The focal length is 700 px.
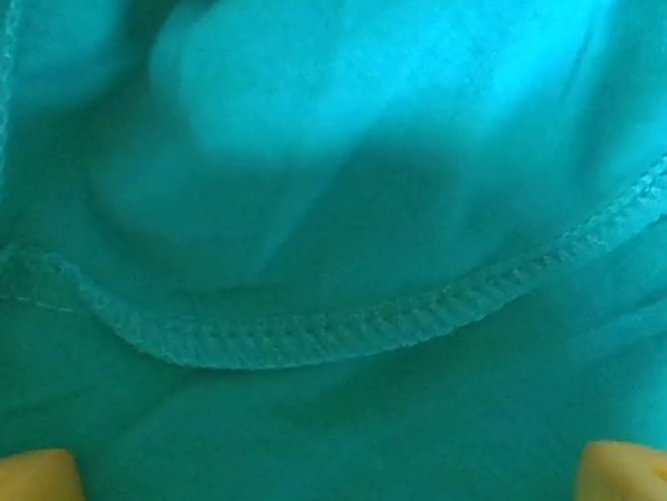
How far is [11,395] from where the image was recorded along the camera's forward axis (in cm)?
9.3

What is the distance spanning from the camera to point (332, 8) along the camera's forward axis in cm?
9.1

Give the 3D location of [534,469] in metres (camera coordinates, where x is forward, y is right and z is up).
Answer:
(0.101, 0.028, -0.031)

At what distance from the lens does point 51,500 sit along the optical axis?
86 mm

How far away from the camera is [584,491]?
94 mm

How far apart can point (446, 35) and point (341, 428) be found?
0.056m

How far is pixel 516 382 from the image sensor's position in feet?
0.333

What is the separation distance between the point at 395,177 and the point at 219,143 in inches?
0.98

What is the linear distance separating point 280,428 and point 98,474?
0.082 feet

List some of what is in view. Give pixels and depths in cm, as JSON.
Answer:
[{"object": "stitched hem", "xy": [361, 328], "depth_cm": 9.7}]

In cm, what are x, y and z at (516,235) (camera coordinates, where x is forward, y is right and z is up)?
(10.2, 2.6, 0.2)

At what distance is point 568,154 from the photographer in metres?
0.104

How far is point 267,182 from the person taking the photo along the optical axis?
0.309 feet

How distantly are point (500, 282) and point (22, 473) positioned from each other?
0.219ft

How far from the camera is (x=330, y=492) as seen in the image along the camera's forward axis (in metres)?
0.097
